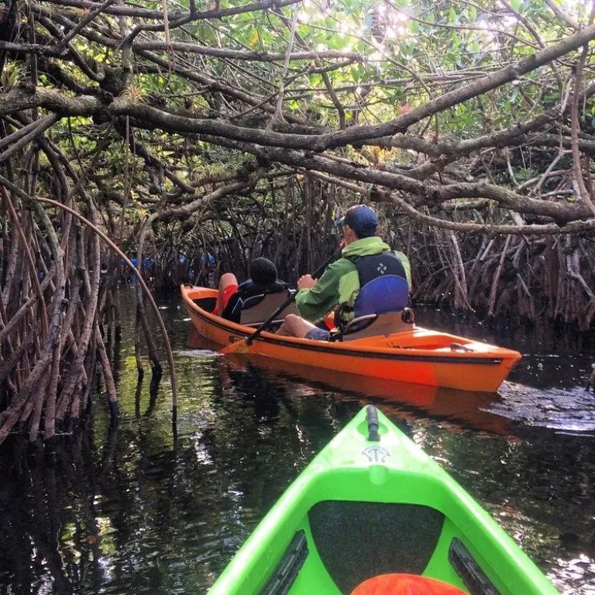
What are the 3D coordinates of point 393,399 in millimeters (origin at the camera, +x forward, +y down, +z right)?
(5477, 820, 770)

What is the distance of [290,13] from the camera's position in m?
4.71

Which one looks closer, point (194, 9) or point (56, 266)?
point (194, 9)

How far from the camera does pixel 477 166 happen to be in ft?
27.2

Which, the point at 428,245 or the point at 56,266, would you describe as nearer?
the point at 56,266

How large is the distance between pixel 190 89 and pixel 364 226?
6.12 feet

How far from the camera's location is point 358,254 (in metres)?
5.59

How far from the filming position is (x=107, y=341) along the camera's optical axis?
8.46 m

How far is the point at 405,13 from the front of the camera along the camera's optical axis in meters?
3.80

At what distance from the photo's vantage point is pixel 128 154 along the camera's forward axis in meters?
3.86

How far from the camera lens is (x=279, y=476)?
3926mm

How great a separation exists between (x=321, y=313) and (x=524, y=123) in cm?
277

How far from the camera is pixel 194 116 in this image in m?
4.77

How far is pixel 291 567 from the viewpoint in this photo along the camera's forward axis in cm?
201

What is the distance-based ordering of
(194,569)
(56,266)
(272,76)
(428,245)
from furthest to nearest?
(428,245) > (272,76) > (56,266) > (194,569)

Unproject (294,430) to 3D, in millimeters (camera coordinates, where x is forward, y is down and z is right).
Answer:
(4875, 952, -19)

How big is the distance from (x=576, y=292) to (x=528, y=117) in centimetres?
489

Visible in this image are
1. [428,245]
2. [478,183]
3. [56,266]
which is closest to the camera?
[478,183]

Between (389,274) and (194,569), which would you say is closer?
(194,569)

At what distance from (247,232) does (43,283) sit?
1008cm

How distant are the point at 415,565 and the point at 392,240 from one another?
9.37 meters

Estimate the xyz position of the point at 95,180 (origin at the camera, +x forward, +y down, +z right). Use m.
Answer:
(6.09, -1.04, -1.81)

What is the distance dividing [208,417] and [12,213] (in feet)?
6.89
